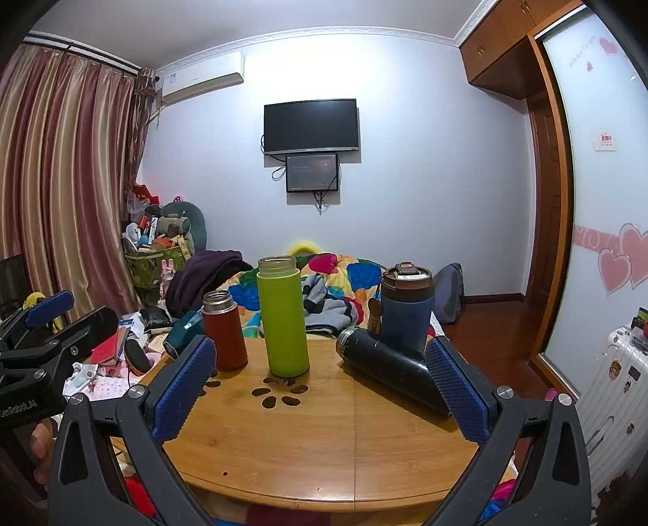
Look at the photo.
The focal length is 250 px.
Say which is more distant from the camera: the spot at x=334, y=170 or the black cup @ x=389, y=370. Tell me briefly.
The spot at x=334, y=170.
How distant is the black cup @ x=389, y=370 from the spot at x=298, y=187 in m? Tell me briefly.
Close to 1.73 m.
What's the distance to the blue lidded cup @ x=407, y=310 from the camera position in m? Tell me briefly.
Looks like 0.33 m.
